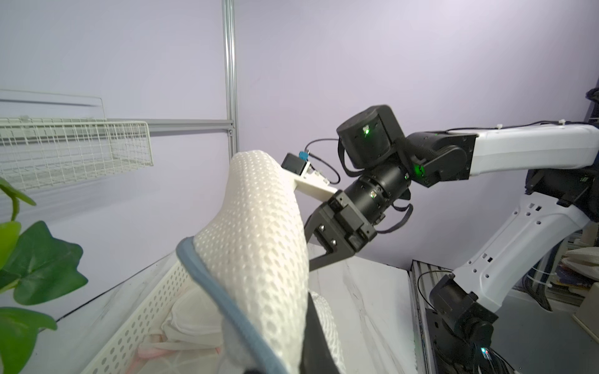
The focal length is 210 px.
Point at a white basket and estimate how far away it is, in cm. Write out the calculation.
Pixel: (53, 151)
Endpoints: (76, 119), (76, 181)
Size in pixels = 181 - 119 = 62 px
True size: about 12.0 cm
Distance from the camera = focal length * true size / size in pixels = 210 * 12.0 / 62 = 40.6 cm
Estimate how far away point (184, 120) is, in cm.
64.8
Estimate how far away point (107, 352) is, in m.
0.33
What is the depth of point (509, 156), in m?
0.28
